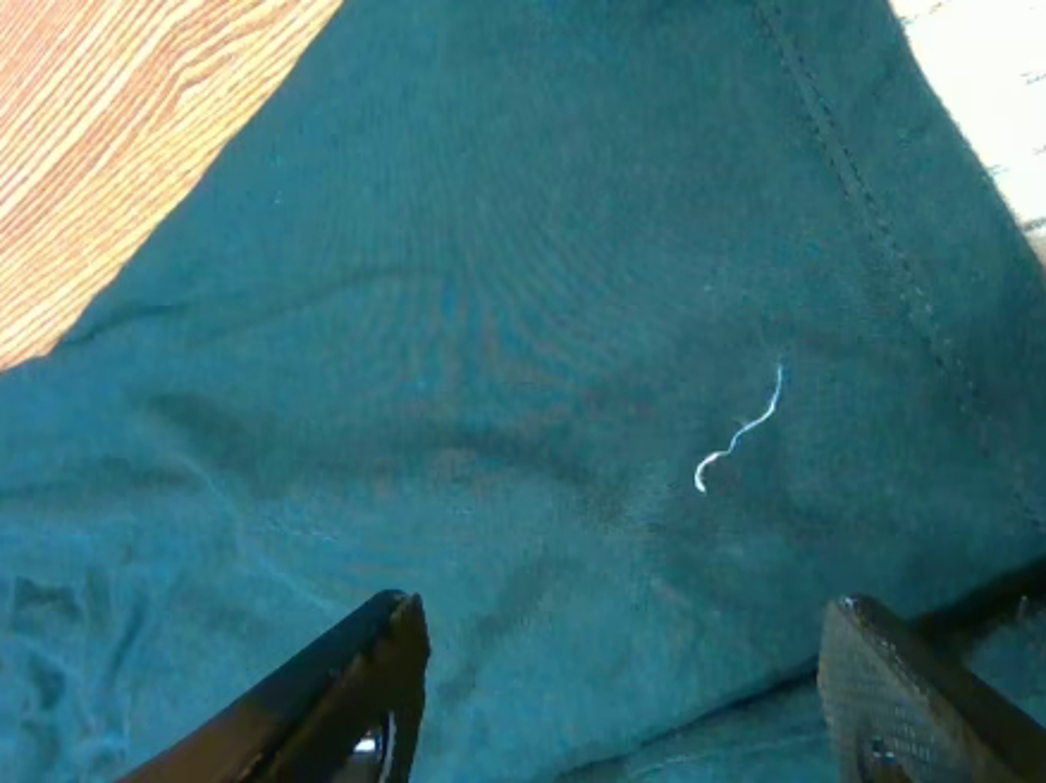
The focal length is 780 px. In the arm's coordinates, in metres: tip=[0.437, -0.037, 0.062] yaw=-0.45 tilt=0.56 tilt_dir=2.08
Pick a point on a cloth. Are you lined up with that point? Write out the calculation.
Cloth: pixel (598, 189)
Spot straight below the gripper: (780, 484)
Offset right in the picture ≈ -0.043 m
Offset up in the picture ≈ 0.061 m
Picture right, in the arm's axes = (cos(yaw), sin(yaw)) = (cos(-0.45), sin(-0.45)) = (0.900, -0.435)
Picture up, in the arm's axes = (-sin(yaw), cos(yaw)) = (0.435, 0.900)
Move = offset right × picture right + offset up × picture up = -0.043 × (0.900, -0.435) + 0.061 × (0.435, 0.900) = (-0.012, 0.074) m
Target = tip + move = (0.437, -0.037) + (-0.012, 0.074) = (0.425, 0.037) m
Length of the move = √((-0.012)² + 0.074²) = 0.075 m
Lined up (within 0.02 m)? 0.075 ≥ 0.02, so no
